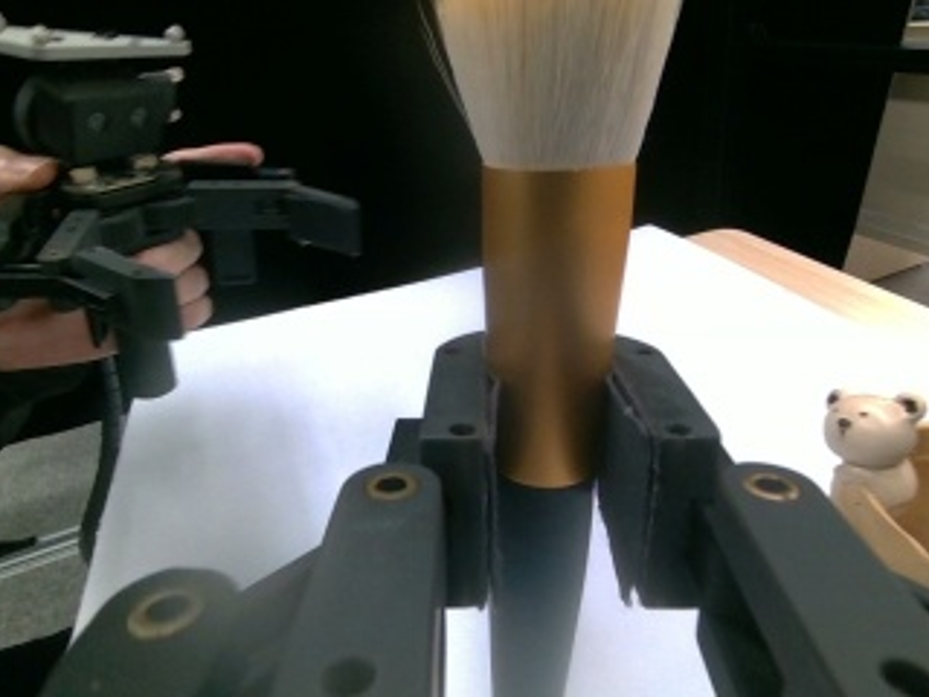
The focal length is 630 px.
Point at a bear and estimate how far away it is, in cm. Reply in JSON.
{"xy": [869, 419], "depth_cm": 20.2}
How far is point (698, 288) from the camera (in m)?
0.515
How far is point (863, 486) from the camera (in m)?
0.206
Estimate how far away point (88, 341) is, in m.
0.304
